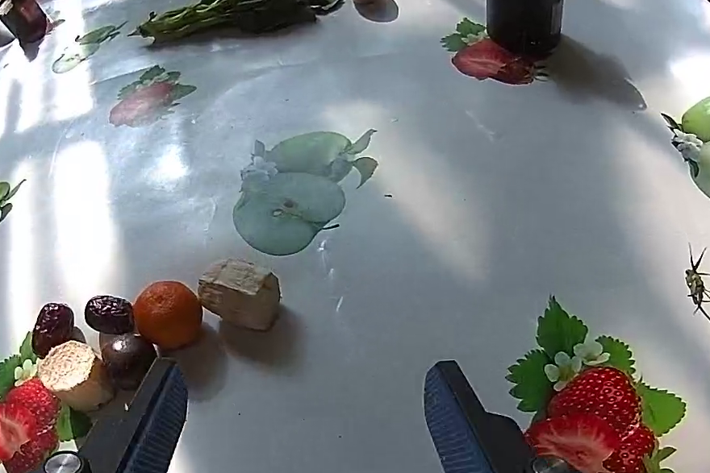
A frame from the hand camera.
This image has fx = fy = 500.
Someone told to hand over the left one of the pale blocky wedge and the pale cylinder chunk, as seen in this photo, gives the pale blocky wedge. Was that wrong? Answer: yes
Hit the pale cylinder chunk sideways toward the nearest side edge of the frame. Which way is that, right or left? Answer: left
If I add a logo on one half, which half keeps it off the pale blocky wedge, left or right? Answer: right
